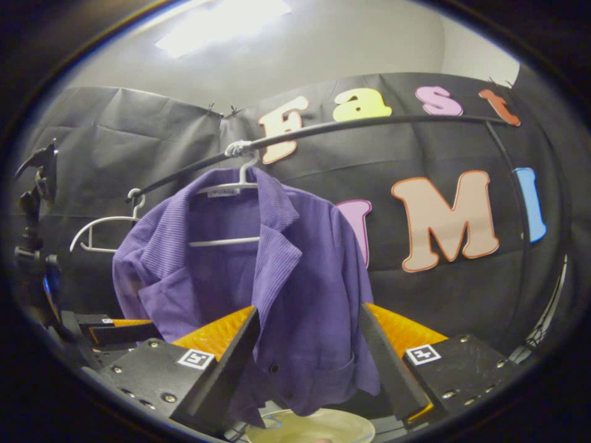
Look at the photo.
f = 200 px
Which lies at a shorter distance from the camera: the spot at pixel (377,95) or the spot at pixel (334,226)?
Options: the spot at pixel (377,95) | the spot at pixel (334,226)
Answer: the spot at pixel (334,226)
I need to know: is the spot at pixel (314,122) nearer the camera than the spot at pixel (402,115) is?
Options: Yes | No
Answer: No
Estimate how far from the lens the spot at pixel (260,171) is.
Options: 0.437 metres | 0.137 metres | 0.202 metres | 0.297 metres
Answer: 0.297 metres
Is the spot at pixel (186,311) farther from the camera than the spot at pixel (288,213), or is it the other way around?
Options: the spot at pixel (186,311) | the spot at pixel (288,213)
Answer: the spot at pixel (288,213)
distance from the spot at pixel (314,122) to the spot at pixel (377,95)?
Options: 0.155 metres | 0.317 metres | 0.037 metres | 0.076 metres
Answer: 0.317 metres
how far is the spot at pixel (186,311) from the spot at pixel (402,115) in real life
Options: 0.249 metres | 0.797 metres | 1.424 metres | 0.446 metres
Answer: 0.446 metres
